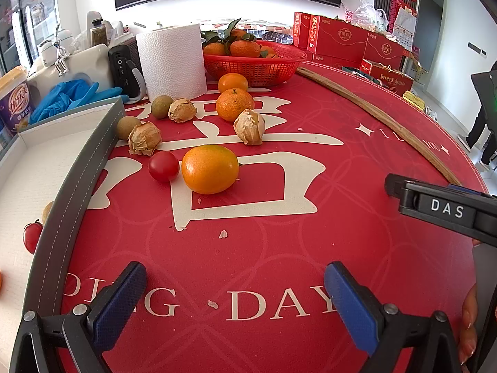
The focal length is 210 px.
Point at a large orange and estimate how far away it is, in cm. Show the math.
Position in the image: (210, 166)
Endpoints: (181, 173), (238, 164)
Apparent size = √((238 − 181)² + (173 − 164)²) = 58 px
Actual size ≈ 3.7 cm
Distance from the camera = focal length × actual size / apparent size = 210 × 3.7 / 58 = 13.4 cm
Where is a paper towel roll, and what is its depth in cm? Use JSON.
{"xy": [170, 53], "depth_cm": 18.5}
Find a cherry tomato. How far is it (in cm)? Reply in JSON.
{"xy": [164, 163], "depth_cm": 14.3}
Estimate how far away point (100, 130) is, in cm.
15.6
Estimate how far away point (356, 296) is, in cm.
7.2
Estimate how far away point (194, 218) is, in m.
0.136
